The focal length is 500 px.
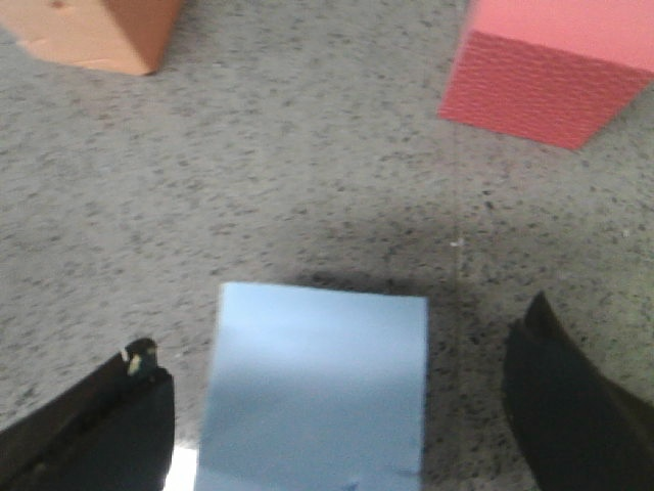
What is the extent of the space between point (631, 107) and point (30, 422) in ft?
0.799

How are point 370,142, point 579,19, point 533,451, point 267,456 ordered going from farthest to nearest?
point 370,142 > point 579,19 > point 267,456 > point 533,451

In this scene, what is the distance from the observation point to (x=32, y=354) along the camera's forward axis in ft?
0.657

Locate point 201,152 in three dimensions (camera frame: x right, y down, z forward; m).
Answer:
(-0.054, -0.036, 0.222)

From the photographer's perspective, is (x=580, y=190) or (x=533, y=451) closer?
(x=533, y=451)

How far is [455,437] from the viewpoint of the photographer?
18.7 centimetres

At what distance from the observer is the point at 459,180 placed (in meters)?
0.214

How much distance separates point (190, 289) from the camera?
20.6 centimetres

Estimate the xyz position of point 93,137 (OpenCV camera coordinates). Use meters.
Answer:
(-0.102, -0.043, 0.225)

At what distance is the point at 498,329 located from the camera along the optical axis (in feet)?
0.647

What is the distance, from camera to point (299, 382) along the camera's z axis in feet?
0.452

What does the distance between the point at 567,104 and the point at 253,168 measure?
126mm

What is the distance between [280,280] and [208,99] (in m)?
0.090

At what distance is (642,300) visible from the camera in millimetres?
198

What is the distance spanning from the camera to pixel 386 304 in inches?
5.63

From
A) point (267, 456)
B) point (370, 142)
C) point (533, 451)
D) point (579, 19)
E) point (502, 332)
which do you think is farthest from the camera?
point (370, 142)

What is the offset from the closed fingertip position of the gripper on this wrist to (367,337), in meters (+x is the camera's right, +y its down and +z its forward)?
(0.009, -0.003, 0.024)

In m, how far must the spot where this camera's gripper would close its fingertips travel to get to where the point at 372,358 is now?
0.025

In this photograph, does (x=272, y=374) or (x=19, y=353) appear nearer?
(x=272, y=374)

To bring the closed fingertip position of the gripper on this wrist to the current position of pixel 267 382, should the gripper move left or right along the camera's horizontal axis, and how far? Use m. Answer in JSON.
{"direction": "left", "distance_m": 0.018}

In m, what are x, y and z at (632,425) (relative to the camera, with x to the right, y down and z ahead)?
(0.045, 0.028, 0.074)

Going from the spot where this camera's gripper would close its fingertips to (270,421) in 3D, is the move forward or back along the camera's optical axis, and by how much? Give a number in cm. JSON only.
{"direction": "forward", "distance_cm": 1.9}

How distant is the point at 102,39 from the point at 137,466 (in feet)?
0.566

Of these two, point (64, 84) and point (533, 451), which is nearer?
point (533, 451)

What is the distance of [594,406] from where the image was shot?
0.081 m

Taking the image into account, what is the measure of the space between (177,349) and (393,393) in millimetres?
99

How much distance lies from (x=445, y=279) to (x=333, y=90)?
0.098 metres
